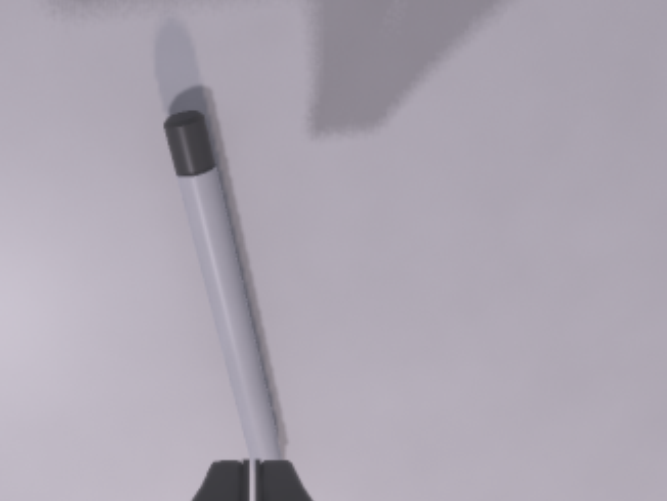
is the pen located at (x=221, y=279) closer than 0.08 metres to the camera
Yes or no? No
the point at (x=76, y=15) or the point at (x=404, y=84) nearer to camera The point at (x=76, y=15)
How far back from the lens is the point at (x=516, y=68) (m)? 0.186 metres
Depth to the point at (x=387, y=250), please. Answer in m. 0.199 metres
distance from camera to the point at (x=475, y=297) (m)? 0.213 metres
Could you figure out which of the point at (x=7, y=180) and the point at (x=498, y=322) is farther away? The point at (x=498, y=322)
